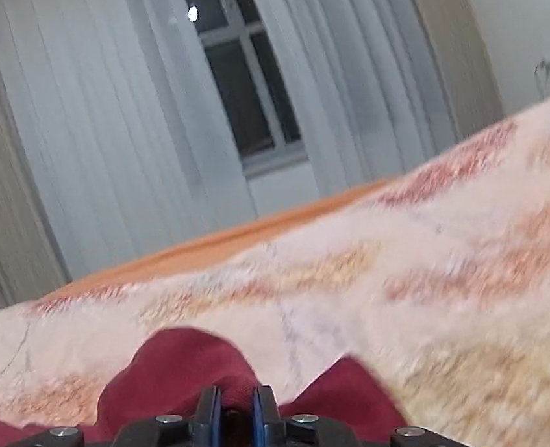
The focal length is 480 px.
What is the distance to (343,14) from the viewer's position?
8.266 feet

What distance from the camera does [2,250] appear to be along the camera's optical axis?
2.49 metres

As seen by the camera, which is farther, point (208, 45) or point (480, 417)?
point (208, 45)

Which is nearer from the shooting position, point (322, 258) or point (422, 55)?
point (322, 258)

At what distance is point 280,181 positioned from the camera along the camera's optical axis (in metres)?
2.64

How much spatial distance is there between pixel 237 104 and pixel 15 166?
1.56 meters

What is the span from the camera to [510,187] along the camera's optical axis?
0.56 meters

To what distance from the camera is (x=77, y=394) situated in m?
0.42

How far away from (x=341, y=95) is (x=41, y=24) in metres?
1.74

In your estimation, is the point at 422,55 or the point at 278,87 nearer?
the point at 422,55

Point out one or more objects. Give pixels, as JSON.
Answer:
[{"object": "dark window", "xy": [238, 80]}]

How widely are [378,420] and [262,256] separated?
43.5 cm

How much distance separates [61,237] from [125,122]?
0.75 metres

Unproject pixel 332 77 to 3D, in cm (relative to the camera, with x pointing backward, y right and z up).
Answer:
(-257.7, 32.2, 80.3)

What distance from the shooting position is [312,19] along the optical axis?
2517 mm

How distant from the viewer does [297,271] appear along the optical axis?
566mm

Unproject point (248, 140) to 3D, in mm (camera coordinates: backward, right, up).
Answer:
(-3353, -180, 578)

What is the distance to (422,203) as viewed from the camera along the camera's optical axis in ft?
2.13
